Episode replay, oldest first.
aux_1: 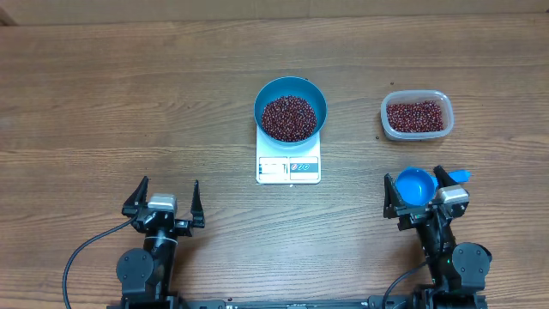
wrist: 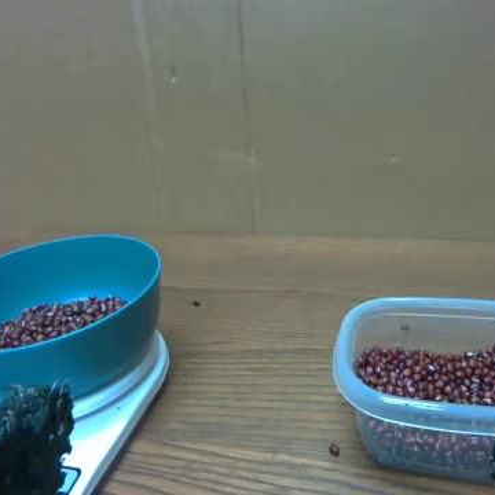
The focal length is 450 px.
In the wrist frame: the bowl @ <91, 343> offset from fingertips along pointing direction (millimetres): 157
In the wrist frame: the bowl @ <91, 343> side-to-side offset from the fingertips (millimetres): 128 to the left
